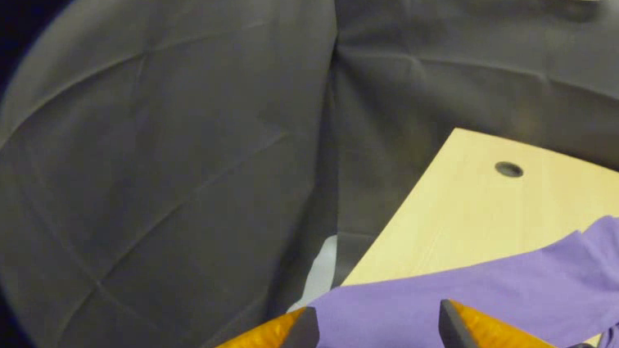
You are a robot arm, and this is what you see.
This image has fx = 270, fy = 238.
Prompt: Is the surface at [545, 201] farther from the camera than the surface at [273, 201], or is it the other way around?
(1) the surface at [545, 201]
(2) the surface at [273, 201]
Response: (2) the surface at [273, 201]

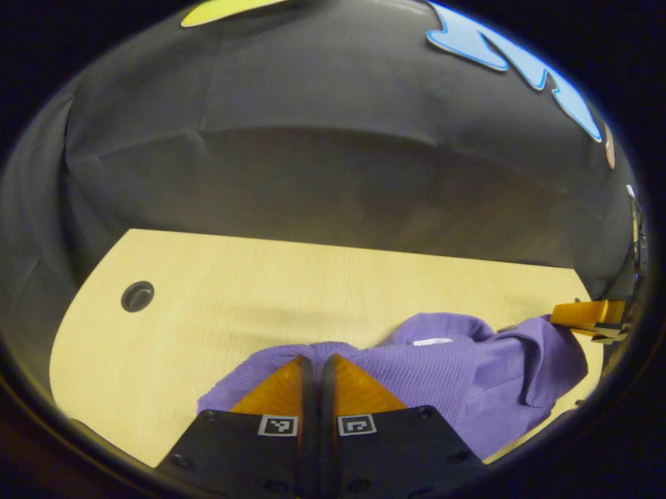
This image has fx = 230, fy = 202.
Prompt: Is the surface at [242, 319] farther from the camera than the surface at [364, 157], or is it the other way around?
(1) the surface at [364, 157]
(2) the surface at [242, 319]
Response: (1) the surface at [364, 157]

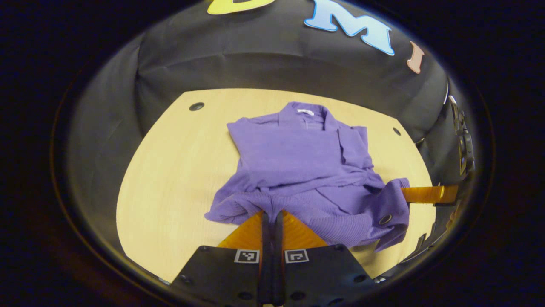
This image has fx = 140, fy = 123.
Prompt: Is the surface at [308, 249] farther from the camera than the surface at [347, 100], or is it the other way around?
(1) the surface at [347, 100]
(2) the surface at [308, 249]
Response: (1) the surface at [347, 100]

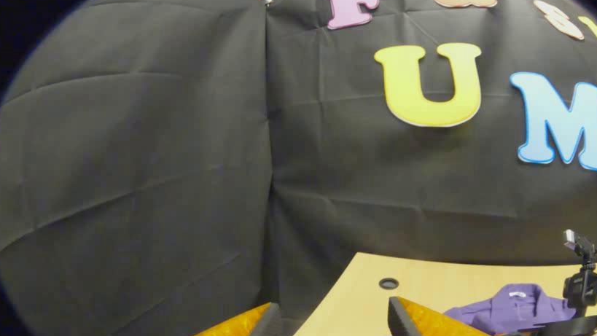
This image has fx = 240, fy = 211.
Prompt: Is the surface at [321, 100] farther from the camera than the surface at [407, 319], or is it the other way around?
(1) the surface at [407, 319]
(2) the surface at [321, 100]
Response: (2) the surface at [321, 100]

